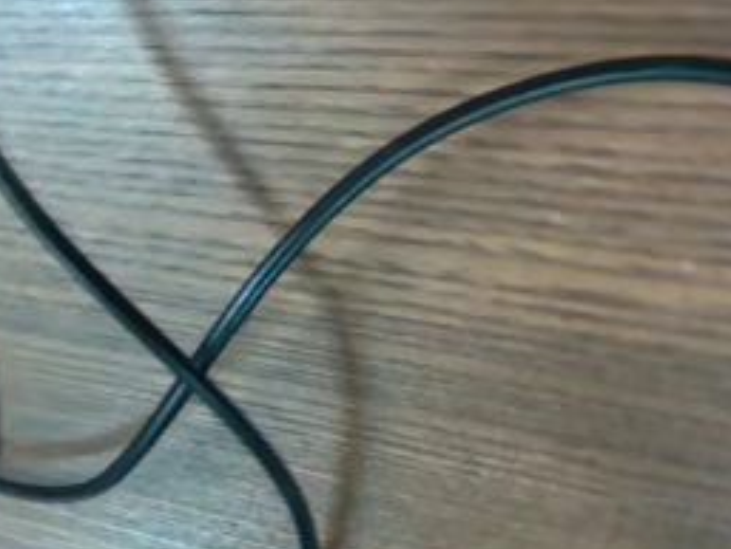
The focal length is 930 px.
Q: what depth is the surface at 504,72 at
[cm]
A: I'd say 14.4 centimetres.
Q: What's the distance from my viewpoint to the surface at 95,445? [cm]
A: Depth: 18.3 centimetres.
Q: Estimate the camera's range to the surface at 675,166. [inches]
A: 5.6 inches from the camera.
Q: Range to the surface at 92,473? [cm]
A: It's about 18.5 centimetres away.
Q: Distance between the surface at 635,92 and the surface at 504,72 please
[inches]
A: I get 0.7 inches.
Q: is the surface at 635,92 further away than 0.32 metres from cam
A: No
